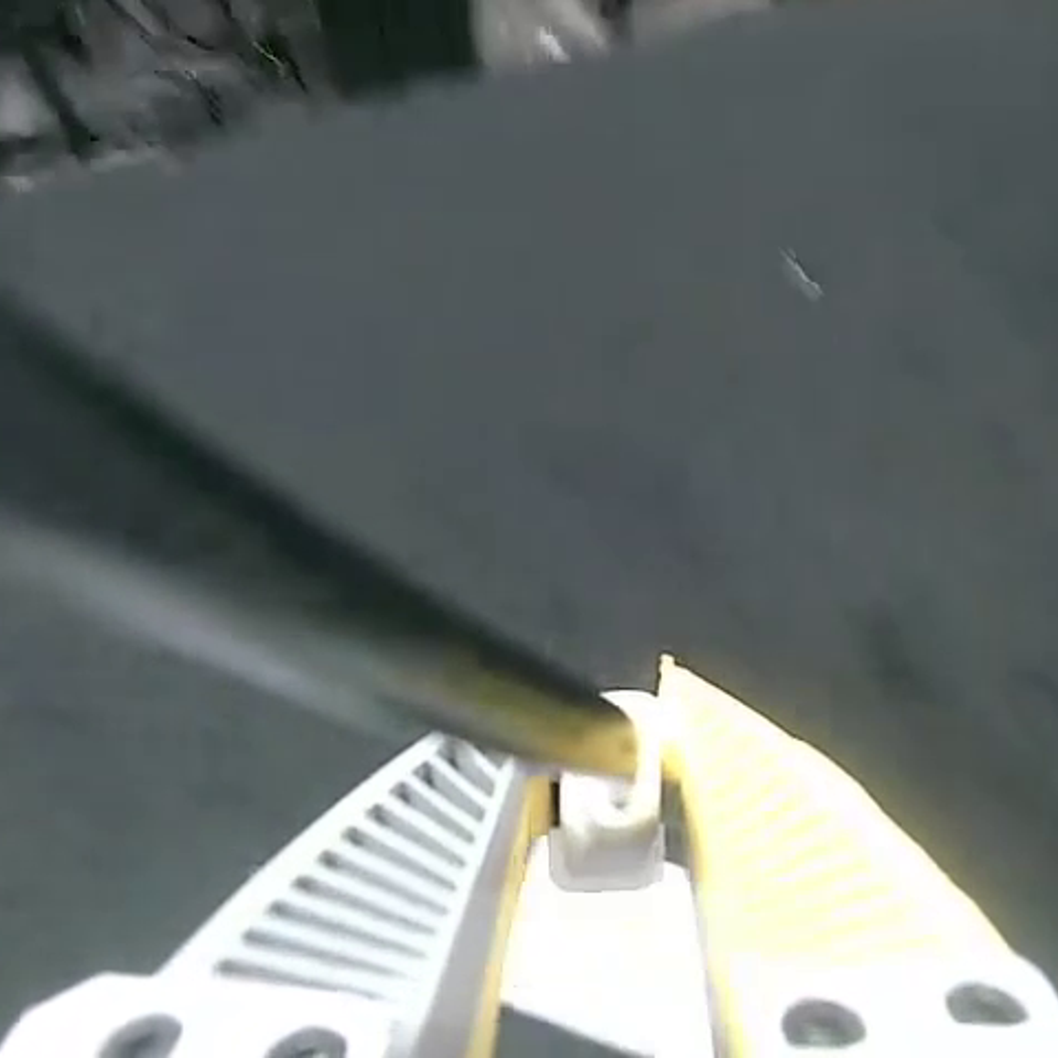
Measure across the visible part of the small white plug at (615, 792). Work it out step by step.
Actual span ≈ 1.2 cm
Edges: (558, 792), (660, 792)
Span in the image = 660 − 558 = 102 px
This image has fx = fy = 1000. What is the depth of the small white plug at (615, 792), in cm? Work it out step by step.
Distance = focal length × actual span / span in the image = 1000 × 1.2 / 102 = 11.8 cm
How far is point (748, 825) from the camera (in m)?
0.098
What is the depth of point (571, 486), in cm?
24.9
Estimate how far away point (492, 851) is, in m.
0.095
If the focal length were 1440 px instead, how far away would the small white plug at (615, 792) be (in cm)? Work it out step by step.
Distance = focal length × actual span / span in the image = 1440 × 1.2 / 102 = 16.9 cm
